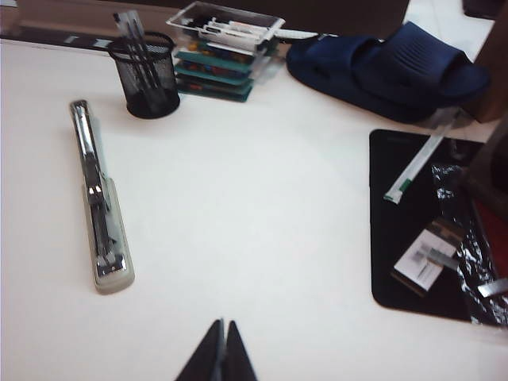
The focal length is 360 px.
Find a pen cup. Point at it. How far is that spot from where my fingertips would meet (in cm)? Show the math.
Where the fingertips would meet: pixel (224, 329), depth ≈ 9.6 cm
Pen cup: pixel (147, 73), depth ≈ 50.8 cm
Ahead = object depth - fingertip depth = 50.8 - 9.6 = 41.2 cm
Right of the fingertips ≈ -14.7 cm
Down from the fingertips ≈ -20.0 cm
Straight-line distance = sqrt(ahead^2 + right^2 + down^2) = sqrt(41.2^2 + (-14.7)^2 + (-20.0)^2) = 48.1 cm
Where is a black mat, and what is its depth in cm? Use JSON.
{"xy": [413, 223], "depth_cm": 42.8}
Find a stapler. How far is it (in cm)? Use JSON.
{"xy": [100, 208], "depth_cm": 40.2}
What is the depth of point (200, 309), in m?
0.355
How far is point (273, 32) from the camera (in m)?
0.572
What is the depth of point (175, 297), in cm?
36.3
